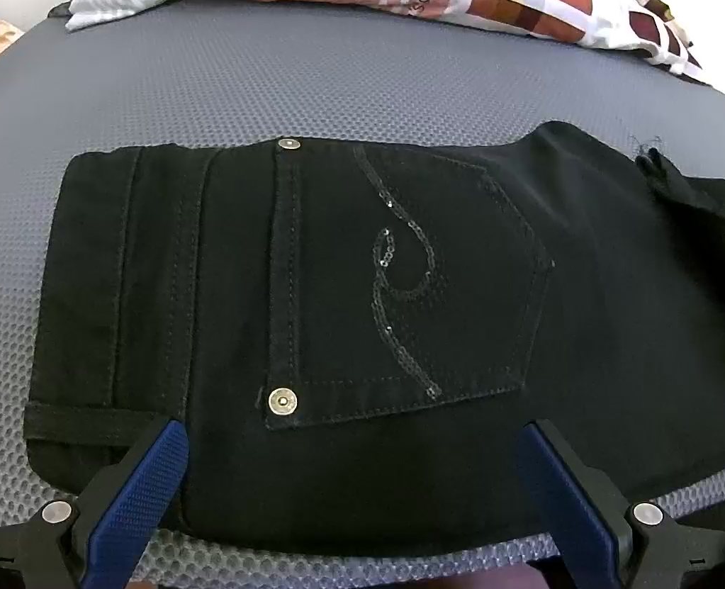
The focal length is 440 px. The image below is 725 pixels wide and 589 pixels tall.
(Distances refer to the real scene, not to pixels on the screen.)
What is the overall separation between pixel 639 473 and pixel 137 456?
0.645 ft

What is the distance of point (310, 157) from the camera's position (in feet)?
0.598

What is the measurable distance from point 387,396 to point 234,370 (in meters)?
0.055

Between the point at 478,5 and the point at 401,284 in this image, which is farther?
the point at 478,5

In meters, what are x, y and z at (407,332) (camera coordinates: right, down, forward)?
(0.017, 0.014, 0.166)

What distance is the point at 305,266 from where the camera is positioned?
16.5cm

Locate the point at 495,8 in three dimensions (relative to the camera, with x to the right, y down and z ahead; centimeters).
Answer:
(15.0, -31.6, 38.9)

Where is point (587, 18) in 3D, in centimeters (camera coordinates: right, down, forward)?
(28.4, -34.4, 40.8)

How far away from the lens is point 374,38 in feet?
1.227

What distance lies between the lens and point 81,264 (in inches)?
5.54

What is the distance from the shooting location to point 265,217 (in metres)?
0.167

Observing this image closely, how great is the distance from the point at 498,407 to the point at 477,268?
60mm

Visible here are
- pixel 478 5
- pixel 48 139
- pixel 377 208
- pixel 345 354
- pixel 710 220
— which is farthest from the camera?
pixel 478 5

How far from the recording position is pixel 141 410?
0.408 feet

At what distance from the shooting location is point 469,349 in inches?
6.67

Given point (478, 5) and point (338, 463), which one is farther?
point (478, 5)

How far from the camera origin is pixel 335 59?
338 millimetres

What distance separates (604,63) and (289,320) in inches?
21.27

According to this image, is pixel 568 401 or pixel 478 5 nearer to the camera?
pixel 568 401

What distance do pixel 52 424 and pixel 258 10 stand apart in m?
0.465

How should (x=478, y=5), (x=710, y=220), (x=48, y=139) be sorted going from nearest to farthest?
(x=710, y=220) < (x=48, y=139) < (x=478, y=5)

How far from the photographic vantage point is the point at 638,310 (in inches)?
7.79

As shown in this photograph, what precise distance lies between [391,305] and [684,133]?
45.9 cm
